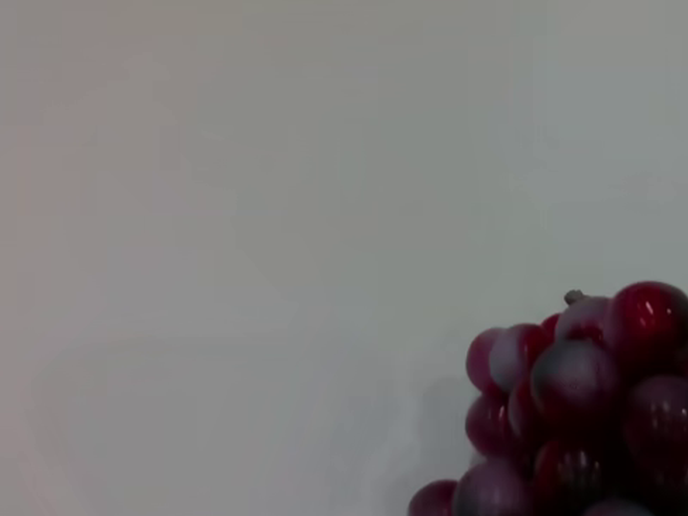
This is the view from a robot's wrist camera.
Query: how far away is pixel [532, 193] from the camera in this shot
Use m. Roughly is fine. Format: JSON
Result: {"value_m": 0.33}
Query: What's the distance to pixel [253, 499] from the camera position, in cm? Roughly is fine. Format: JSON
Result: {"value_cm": 24}
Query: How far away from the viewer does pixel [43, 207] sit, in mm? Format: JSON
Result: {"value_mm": 340}
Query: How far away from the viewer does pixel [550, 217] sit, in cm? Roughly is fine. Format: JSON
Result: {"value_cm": 32}
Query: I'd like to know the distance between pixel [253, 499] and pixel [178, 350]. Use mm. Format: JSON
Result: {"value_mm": 63}
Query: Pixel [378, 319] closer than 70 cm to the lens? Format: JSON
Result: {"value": true}
